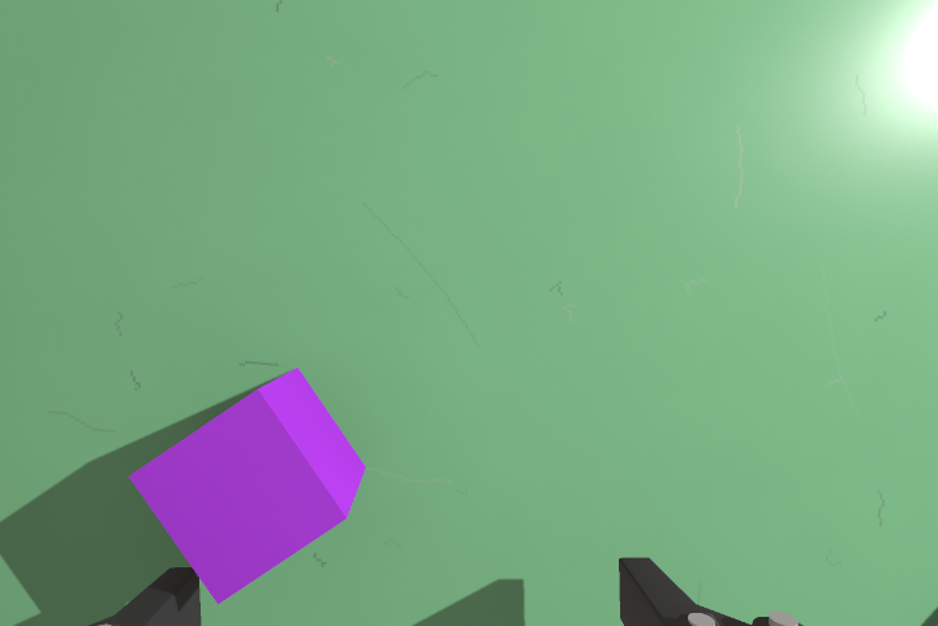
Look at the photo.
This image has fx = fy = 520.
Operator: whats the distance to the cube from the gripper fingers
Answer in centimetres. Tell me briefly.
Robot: Estimated at 4.9 centimeters.
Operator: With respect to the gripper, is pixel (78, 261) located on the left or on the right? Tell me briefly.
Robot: Left, I think.
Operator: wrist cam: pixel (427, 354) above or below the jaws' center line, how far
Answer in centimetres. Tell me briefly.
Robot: Estimate: 5.8 centimeters up.
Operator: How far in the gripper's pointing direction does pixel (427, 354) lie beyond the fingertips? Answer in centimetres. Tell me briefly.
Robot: 1.7 centimeters ahead.
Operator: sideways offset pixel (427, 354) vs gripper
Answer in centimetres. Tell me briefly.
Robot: Estimate: 0.5 centimeters to the right.
